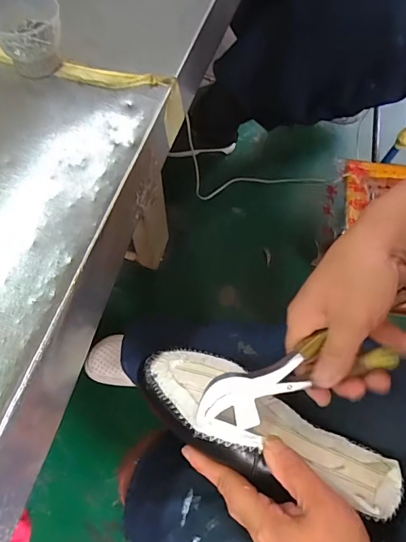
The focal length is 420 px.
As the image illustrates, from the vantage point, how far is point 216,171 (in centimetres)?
120.9

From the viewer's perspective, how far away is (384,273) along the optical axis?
0.293 m

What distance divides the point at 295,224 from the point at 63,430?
2.437 feet

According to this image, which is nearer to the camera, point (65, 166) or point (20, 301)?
point (20, 301)

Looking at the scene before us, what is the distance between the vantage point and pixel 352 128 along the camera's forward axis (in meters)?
1.190

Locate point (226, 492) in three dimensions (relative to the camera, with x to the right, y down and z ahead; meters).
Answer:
(0.018, 0.175, 0.332)

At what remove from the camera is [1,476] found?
0.267 metres

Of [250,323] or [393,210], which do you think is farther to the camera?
[250,323]

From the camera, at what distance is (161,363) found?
15.16 inches

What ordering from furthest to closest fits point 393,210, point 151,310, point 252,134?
1. point 252,134
2. point 151,310
3. point 393,210

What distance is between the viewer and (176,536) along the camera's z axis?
398 millimetres

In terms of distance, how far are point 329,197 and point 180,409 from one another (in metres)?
0.489

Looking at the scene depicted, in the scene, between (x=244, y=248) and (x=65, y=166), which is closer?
(x=65, y=166)

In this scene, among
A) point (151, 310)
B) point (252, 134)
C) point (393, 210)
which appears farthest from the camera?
point (252, 134)

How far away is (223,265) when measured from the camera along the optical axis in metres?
1.073

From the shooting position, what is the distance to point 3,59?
402 millimetres

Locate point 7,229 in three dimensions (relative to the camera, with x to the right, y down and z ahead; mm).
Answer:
(-155, -33, 333)

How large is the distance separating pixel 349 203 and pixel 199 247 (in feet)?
1.683

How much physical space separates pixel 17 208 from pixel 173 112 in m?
0.170

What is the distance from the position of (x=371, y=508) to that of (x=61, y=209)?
331 millimetres

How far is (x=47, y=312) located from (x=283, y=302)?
31.44 inches

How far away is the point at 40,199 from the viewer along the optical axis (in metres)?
0.344

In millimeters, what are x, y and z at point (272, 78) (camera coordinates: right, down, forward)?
(160, -444, 995)
